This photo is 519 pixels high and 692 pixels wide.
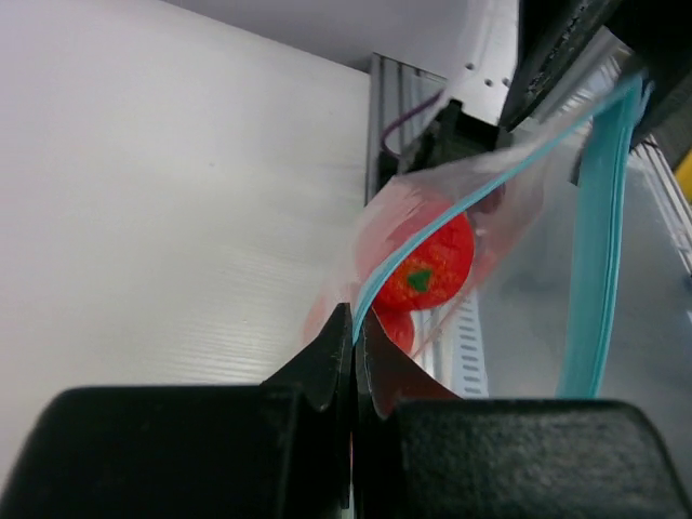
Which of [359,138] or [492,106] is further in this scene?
[359,138]

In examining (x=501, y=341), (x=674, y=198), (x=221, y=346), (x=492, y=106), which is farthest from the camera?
(x=674, y=198)

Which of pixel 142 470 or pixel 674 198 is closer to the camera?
pixel 142 470

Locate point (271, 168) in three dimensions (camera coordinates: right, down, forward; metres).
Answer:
(-0.086, -0.100, 0.457)

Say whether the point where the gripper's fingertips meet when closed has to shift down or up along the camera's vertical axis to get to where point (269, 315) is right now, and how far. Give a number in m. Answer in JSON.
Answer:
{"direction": "down", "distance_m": 0.029}

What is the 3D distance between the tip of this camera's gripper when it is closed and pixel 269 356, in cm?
22.3

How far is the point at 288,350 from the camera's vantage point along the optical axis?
360 mm

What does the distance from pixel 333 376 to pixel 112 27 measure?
564mm

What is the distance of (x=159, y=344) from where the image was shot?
12.86 inches

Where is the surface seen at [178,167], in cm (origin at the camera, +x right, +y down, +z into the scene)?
(-17.1, -9.2, 41.7)

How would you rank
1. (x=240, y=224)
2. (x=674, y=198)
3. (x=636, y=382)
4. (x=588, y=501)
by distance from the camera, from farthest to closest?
(x=674, y=198)
(x=636, y=382)
(x=240, y=224)
(x=588, y=501)

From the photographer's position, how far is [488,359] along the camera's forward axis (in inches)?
16.67

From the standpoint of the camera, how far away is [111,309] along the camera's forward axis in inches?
12.89

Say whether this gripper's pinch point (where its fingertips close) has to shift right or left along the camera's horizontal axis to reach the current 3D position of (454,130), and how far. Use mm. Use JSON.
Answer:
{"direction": "right", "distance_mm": 87}

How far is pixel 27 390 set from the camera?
0.283 meters

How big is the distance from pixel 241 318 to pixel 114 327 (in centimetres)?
9.7

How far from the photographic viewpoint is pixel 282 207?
435mm

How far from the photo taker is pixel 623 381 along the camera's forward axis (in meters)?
0.468

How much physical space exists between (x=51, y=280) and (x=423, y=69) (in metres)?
0.575

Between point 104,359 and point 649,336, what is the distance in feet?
1.942

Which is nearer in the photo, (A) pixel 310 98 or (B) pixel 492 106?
(B) pixel 492 106

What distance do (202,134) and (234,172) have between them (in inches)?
2.27

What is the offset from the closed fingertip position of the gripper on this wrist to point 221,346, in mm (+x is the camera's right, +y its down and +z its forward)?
(-107, 51, 193)

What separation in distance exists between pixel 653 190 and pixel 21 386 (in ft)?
2.877

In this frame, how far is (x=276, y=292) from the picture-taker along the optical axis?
0.384 meters

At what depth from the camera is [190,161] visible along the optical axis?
16.74 inches

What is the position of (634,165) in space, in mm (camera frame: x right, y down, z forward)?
(497, -166, 734)
